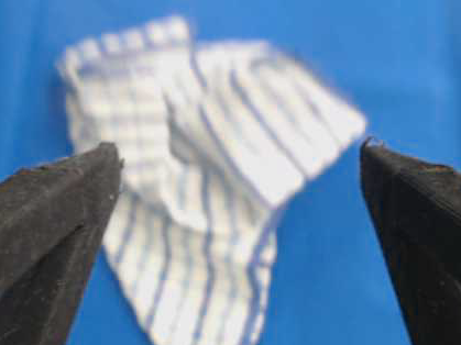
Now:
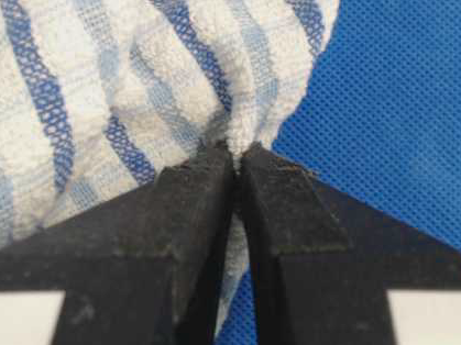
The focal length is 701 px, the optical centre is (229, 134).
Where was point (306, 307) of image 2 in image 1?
on the gripper
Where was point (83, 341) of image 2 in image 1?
on the gripper
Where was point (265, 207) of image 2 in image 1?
on the gripper
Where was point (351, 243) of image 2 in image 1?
on the gripper
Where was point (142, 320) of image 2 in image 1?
on the gripper
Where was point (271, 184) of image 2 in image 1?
on the gripper
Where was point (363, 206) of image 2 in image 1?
on the gripper
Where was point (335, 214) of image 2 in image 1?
on the gripper
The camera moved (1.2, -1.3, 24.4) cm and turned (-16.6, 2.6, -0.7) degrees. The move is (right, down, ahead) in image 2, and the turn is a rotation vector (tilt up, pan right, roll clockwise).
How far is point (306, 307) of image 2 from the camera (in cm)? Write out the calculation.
Match in image 1: it moves with the camera, so can't triangulate
Estimated depth ~ 7.7 cm
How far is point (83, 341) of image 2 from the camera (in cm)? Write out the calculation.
Match in image 1: it moves with the camera, so can't triangulate
Estimated depth ~ 7.1 cm
